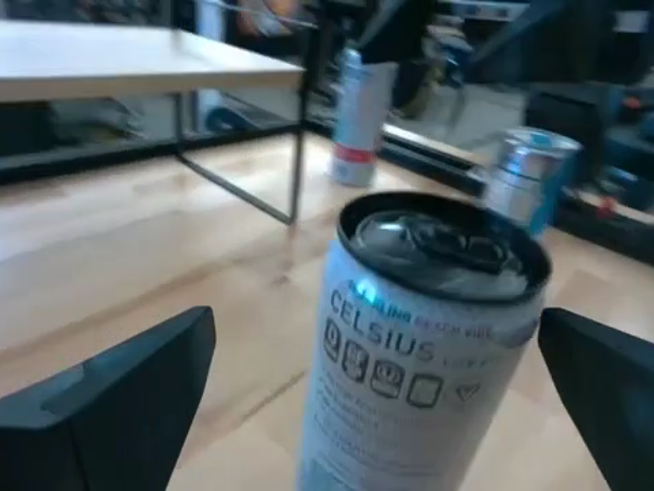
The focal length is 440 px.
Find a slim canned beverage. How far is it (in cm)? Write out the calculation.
Position in the image: (438, 272)
Edge pixels: (317, 334), (516, 367)
Size in pixels = √((516 - 317)² + (367 - 334)²) = 202 px
Real size ≈ 4.9 cm
Distance from the camera = focal length × real size / size in pixels = 440 × 4.9 / 202 = 10.7 cm
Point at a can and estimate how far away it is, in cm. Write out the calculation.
Position in the image: (368, 79)
Edge pixels: (336, 115), (384, 121)
Size in pixels = √((384 - 336)² + (121 - 115)²) = 48 px
Real size ≈ 5.6 cm
Distance from the camera = focal length × real size / size in pixels = 440 × 5.6 / 48 = 51.3 cm
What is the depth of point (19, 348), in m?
0.258
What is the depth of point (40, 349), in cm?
25.9
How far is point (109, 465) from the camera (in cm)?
6.7
